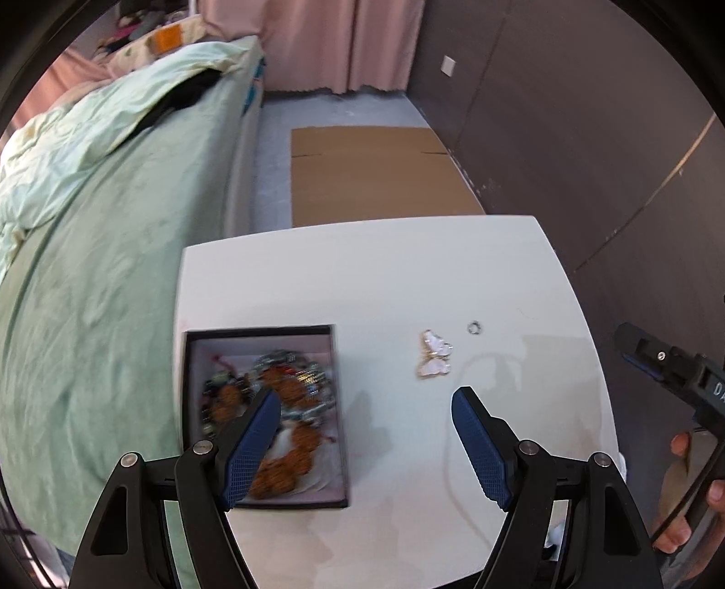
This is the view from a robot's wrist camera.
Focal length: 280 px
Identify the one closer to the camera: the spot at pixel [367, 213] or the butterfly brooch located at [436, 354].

butterfly brooch located at [436, 354]

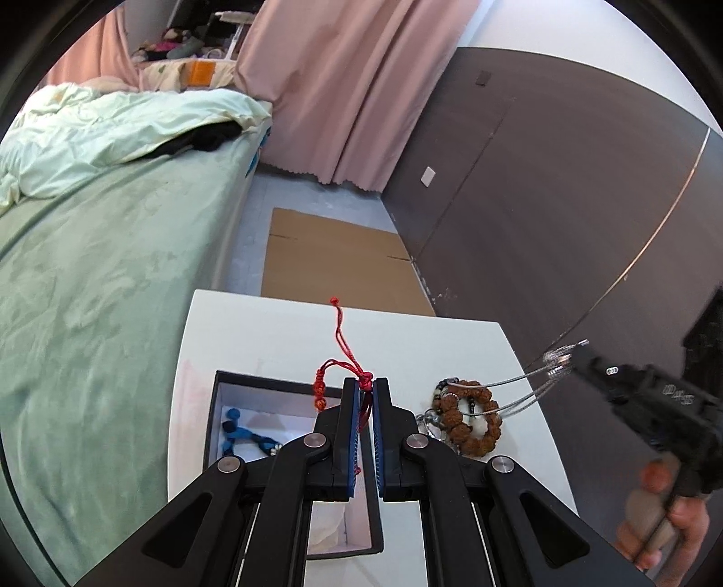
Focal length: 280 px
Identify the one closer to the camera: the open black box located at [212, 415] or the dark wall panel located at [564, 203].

open black box

